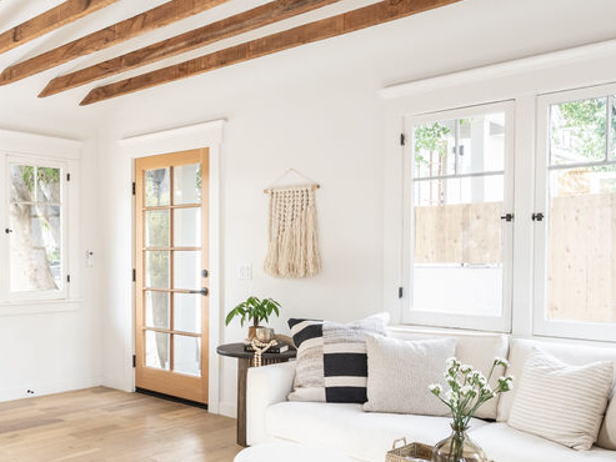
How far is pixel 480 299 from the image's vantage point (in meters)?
3.82

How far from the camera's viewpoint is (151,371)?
5.33m

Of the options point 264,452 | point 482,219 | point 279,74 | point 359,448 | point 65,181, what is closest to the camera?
point 264,452

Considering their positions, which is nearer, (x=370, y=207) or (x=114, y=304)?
(x=370, y=207)

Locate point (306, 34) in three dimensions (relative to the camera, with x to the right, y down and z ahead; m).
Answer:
(-0.03, -1.15, 4.02)

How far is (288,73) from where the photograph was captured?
4.61 metres

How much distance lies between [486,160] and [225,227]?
1911mm

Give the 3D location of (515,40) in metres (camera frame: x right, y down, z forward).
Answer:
(1.04, -0.99, 3.80)

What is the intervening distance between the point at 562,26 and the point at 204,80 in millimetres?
2427

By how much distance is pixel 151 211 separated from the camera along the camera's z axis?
538 centimetres

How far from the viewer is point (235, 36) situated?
3958 millimetres

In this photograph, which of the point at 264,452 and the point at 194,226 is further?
the point at 194,226

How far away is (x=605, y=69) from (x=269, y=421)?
2354 mm

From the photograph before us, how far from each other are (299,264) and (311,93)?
3.74 ft

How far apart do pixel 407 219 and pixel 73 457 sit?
2.40 metres

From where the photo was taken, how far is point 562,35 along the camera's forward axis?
144 inches

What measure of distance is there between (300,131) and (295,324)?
1326mm

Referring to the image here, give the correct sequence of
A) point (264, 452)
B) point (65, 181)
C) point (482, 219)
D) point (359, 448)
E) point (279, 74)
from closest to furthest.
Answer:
point (264, 452) < point (359, 448) < point (482, 219) < point (279, 74) < point (65, 181)

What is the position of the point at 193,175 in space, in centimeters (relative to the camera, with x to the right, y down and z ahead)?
(-92, -44, 513)

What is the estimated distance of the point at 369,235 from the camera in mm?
4211

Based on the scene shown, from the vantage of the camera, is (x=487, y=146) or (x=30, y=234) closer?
(x=487, y=146)

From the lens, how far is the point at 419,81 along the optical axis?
402 cm

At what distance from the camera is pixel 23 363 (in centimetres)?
505
